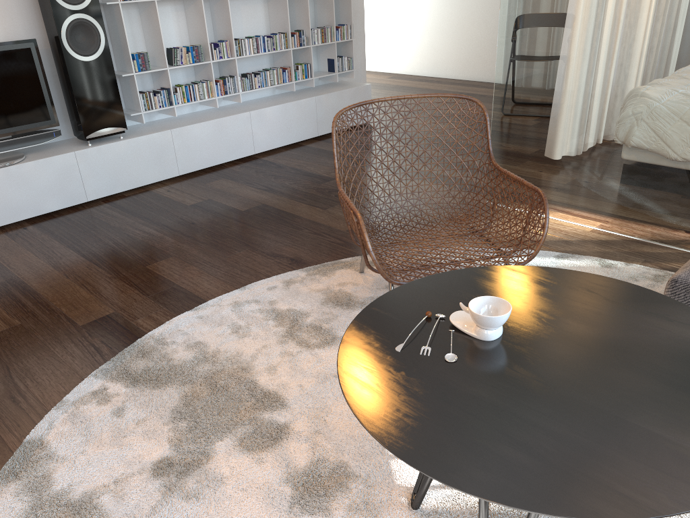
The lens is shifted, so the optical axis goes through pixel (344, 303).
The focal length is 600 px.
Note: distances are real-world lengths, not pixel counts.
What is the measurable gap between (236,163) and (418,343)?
3331mm

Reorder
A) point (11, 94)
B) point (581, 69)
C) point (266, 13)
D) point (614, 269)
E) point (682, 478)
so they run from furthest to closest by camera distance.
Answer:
point (266, 13), point (11, 94), point (581, 69), point (614, 269), point (682, 478)

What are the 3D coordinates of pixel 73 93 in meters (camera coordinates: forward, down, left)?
(3.41, -1.20, 1.55)

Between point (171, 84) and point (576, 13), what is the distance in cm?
251

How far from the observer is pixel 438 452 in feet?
3.28

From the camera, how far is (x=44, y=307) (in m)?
2.52

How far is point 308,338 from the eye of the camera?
220 centimetres

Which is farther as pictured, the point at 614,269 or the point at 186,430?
the point at 614,269

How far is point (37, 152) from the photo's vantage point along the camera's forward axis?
3518mm

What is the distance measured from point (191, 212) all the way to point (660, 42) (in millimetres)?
2466

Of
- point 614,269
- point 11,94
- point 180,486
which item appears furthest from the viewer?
point 11,94

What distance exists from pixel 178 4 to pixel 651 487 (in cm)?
417

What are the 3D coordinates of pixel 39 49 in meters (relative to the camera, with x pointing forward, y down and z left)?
(3.50, -1.49, 1.80)

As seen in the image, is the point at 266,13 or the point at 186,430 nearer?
the point at 186,430

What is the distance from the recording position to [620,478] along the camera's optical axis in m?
0.93

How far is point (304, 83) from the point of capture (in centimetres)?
482

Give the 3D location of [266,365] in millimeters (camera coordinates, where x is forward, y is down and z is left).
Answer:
(2053, 214, 270)

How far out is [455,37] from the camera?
677 centimetres

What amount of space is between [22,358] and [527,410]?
187cm

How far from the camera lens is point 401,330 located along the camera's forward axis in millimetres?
1341

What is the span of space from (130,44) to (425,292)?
330cm

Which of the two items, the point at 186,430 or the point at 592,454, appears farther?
the point at 186,430

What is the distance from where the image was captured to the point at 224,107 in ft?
14.5
